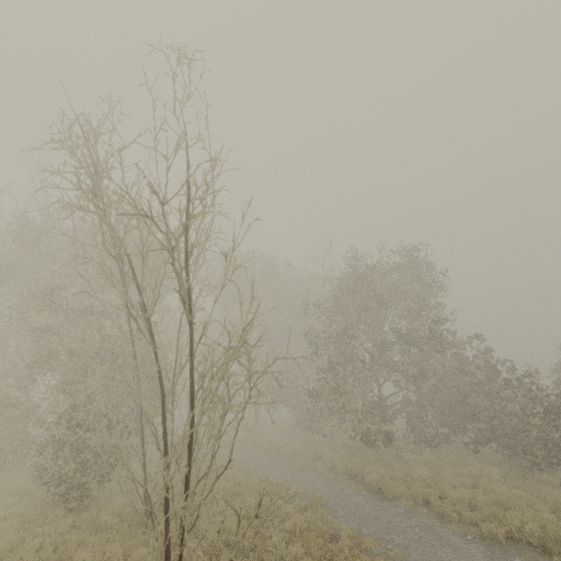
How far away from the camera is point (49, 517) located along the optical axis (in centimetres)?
1095

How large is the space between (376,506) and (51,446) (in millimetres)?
11634

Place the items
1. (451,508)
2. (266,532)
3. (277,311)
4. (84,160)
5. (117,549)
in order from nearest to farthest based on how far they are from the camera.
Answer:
(84,160), (117,549), (266,532), (451,508), (277,311)

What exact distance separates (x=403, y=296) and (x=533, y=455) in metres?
9.62

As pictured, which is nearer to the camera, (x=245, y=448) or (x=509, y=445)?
(x=509, y=445)

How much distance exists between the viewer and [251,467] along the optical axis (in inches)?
625

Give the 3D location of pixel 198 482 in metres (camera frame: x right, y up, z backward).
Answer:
(-1.42, -3.47, -5.72)

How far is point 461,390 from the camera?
1910 centimetres

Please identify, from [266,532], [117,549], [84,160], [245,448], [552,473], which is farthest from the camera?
[245,448]

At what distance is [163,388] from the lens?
6164mm

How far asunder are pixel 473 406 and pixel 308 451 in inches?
377

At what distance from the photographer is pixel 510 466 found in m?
15.5

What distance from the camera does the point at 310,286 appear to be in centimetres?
3431

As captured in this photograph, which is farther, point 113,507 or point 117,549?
point 113,507

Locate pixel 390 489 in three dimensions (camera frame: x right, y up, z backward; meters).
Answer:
(4.24, -8.01, -12.72)

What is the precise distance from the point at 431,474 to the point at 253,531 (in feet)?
30.6

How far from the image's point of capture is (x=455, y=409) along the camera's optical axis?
64.8 ft

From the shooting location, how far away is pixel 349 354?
1760 centimetres

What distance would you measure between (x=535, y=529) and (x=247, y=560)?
8047 millimetres

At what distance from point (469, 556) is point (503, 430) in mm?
9012

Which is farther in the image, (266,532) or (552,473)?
(552,473)

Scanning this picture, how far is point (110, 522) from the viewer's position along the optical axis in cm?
986

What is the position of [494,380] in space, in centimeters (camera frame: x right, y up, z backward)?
(1158, -543, -1762)
